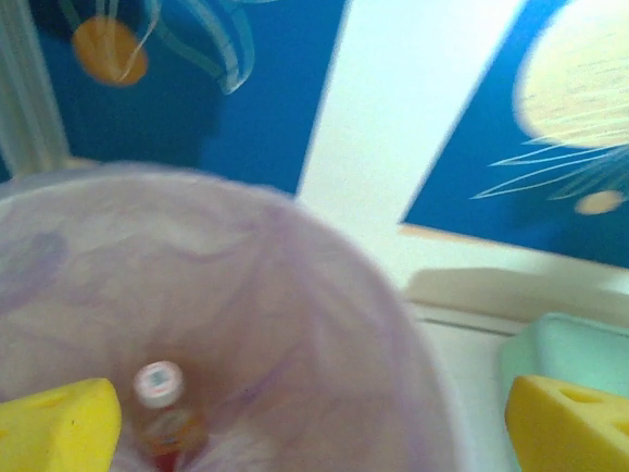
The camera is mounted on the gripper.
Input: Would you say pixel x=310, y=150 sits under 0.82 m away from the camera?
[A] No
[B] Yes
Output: B
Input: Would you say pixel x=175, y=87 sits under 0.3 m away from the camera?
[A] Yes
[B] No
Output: B
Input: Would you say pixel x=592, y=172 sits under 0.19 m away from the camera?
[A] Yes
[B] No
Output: B
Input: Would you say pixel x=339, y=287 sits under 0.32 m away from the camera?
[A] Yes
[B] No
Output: A
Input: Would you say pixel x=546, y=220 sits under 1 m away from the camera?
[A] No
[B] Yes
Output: B
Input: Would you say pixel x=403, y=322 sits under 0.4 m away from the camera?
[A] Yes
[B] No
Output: A
